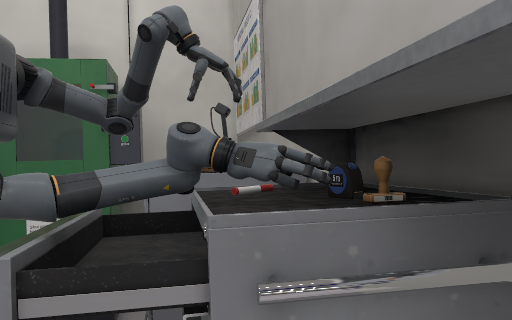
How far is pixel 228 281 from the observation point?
1.752 ft

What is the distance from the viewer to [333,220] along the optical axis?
560 mm

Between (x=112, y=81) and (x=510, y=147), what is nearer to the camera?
(x=510, y=147)

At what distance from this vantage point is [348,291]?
49.7 centimetres

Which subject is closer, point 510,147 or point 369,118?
point 510,147

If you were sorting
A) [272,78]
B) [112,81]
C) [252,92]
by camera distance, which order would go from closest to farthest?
[272,78] → [252,92] → [112,81]

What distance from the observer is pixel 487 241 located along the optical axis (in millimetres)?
600

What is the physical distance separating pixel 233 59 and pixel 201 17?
16.98 inches

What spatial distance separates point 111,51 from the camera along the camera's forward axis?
3.43m

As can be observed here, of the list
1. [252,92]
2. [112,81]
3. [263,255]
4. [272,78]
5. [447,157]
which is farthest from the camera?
[112,81]

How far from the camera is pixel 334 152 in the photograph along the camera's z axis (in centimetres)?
125.2

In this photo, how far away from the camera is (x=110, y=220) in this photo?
112.1 centimetres

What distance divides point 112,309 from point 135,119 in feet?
8.02

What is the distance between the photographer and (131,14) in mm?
3463

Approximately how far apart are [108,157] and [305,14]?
67.65 inches

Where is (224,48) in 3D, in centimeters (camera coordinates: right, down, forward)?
(-26.4, -93.4, 359.6)

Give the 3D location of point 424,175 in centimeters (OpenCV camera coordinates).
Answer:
(35.1, 3.2, 89.3)

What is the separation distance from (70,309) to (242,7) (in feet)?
9.55

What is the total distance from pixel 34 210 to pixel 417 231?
21.97 inches

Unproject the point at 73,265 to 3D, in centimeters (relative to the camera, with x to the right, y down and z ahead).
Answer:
(-33.8, 19.6, 79.5)

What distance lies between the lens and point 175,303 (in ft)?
1.81

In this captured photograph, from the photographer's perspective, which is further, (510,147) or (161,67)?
(161,67)

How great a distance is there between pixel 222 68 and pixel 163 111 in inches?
98.70
